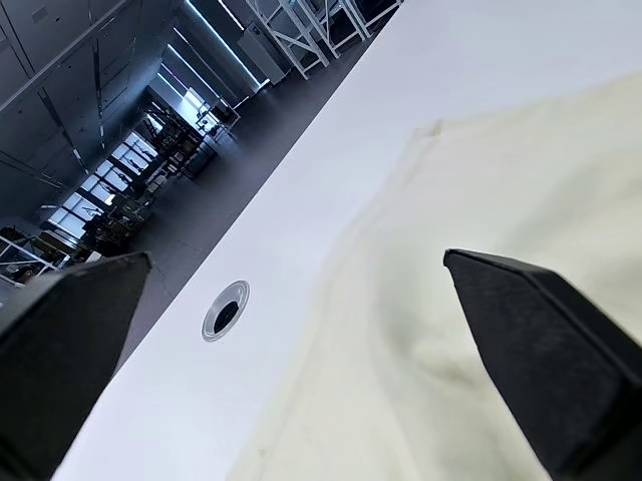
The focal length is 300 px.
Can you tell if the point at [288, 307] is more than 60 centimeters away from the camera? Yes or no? No
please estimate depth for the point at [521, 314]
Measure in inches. About 2.5 inches
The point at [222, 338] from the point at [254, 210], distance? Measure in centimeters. About 20.6 centimeters
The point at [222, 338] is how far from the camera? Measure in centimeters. About 29.8 centimeters
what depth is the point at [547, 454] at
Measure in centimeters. About 5.9 centimeters
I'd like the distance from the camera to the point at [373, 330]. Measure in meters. About 0.184 meters
